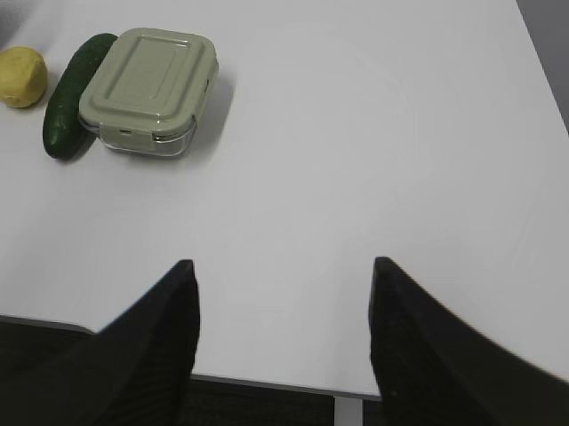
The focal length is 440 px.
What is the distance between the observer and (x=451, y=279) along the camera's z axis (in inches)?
14.61

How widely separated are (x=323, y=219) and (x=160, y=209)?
0.478 feet

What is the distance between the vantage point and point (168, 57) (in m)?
0.405

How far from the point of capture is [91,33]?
0.512m

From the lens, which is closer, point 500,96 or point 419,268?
point 419,268

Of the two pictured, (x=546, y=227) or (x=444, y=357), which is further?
(x=546, y=227)

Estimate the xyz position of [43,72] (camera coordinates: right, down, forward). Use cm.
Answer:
(-24.3, -12.4, 43.9)

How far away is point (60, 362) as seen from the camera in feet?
0.244

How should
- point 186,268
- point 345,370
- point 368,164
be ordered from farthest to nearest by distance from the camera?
point 368,164, point 345,370, point 186,268

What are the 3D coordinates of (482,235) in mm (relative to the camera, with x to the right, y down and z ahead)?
(177, 35, 398)

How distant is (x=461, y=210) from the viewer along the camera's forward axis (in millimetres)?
413

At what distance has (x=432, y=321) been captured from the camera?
3.39 inches

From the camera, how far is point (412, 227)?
398 mm

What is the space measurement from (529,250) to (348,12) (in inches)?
14.62

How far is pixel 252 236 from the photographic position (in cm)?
38.0

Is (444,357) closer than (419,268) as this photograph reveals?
Yes

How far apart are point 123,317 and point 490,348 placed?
7.0 cm

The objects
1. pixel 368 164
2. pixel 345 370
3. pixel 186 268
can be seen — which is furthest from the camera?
pixel 368 164

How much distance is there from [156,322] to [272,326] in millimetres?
262

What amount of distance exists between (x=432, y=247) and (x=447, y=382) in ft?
1.100

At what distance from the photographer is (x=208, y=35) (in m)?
0.529

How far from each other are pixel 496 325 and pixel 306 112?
0.271 meters

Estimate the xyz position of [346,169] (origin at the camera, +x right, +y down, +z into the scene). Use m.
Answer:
(0.059, -0.027, 0.431)
